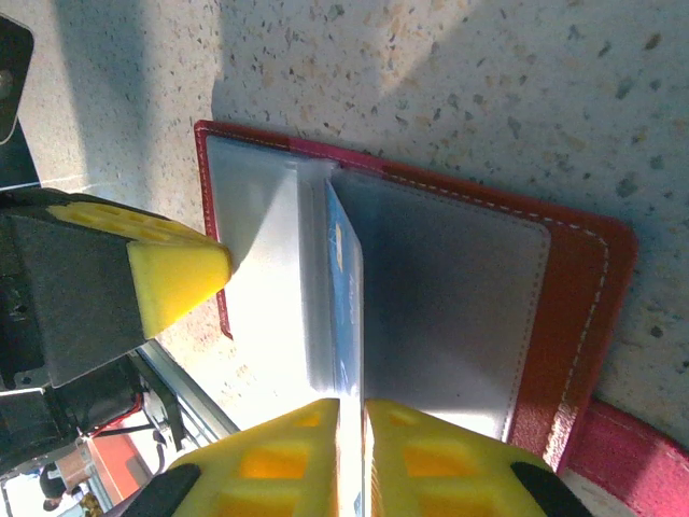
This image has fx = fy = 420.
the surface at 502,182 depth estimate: 3.5 inches.
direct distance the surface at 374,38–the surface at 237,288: 4.4 inches.
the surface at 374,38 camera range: 4.0 inches.
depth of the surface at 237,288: 6.9 inches.
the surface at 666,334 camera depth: 3.0 inches.
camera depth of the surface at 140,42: 7.7 inches.
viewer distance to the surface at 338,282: 4.4 inches.
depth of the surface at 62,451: 14.7 inches.
